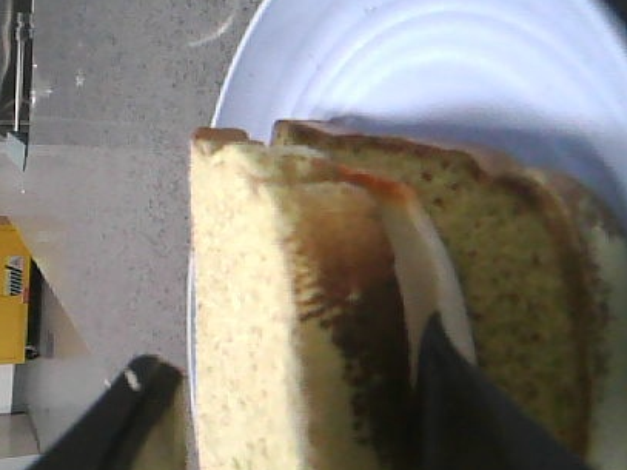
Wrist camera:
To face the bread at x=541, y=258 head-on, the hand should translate 4.6 cm to the right and 1.0 cm up.
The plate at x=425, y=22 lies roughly 12.4 cm from the fingertips.
